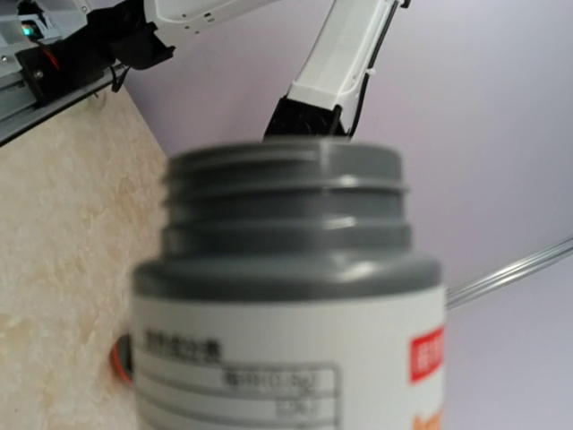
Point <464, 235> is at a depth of 93.7 centimetres.
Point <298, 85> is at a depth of 40.6 centimetres.
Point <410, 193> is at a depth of 88.6 centimetres.
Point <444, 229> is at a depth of 92.9 centimetres.
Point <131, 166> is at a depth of 64.8 centimetres.
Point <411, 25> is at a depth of 73.2 centimetres.
